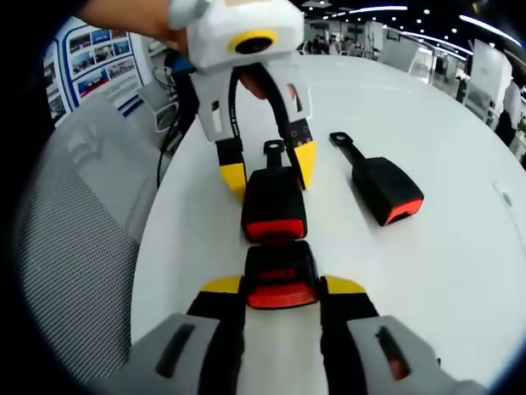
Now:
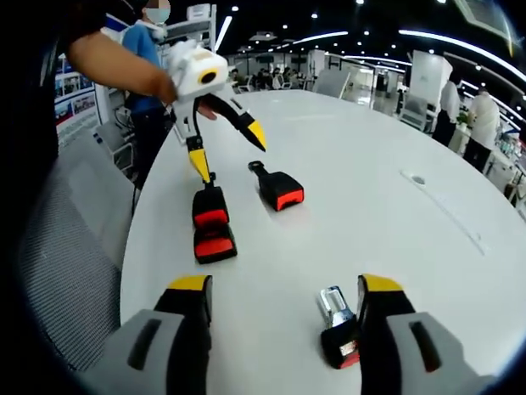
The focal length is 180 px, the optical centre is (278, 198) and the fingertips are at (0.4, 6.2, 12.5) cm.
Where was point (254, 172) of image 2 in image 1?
[340, 150]
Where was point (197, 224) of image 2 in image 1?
[251, 237]
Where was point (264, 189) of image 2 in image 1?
[363, 184]
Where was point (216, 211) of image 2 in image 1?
[284, 220]
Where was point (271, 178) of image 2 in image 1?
[373, 170]
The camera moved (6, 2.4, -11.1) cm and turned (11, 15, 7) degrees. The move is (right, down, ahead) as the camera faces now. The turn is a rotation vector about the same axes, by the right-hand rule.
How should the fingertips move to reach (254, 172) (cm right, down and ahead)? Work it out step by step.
In image 1: (340, 150)
Lens distortion: too large to triangulate
Depth by eye: about 35.2 cm
Right of the camera = (x - centre x) * depth / focal length = (254 - 278) * 35.2 / 180 = -4.7 cm
Down from the camera = (y - centre y) * depth / focal length = (172 - 198) * 35.2 / 180 = -5.1 cm
From the fingertips = (right, down, depth) - fingertips = (-4.7, -5.1, 35.2) - (0.4, 6.2, 12.5) = (-5.1, -11.3, 22.7) cm
Between the fingers? no
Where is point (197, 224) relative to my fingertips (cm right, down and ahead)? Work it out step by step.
In image 1: (251, 237)
Lens distortion: small
Without the rotation = (251, 237) rotated by (-11, -15, -7) degrees = (204, 287)
Shift in y = 287 - 224 = 63 px
Pixels from centre = 287 - 198 = 89 px
Depth = (focal length * move down - pixels from centre * move ahead) / shift = (180 * 2.4 - 89 * (-11.1)) / 63 = (432 - (-987.9)) / 63 = 1419.9 / 63 = 22.5 cm
Right of the camera: about -11.0 cm
Down from the camera: about 3.6 cm
From the fingertips = (right, down, depth) - fingertips = (-11.0, 3.6, 22.5) - (0.4, 6.2, 12.5) = (-11.4, -2.6, 10.0) cm
Between the fingers? no
